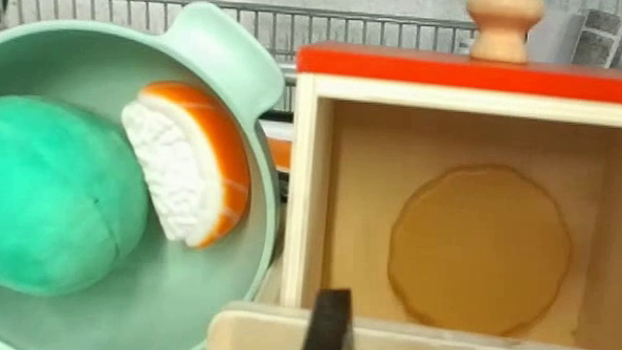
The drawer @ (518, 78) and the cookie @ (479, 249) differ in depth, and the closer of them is the drawer.
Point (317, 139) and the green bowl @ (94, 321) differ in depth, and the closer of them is point (317, 139).
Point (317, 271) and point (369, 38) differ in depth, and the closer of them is point (317, 271).
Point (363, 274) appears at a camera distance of 28.7 cm.
